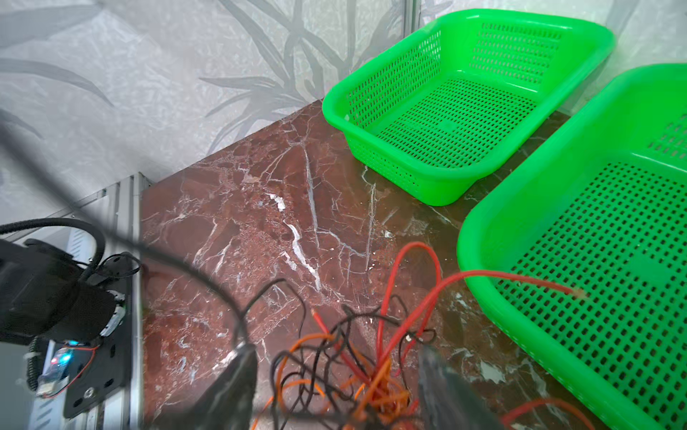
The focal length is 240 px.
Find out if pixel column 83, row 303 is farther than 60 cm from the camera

No

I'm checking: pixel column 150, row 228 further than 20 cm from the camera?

Yes

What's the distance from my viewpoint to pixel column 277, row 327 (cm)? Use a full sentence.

From the lens, pixel column 277, row 327 is about 29.2 cm away.

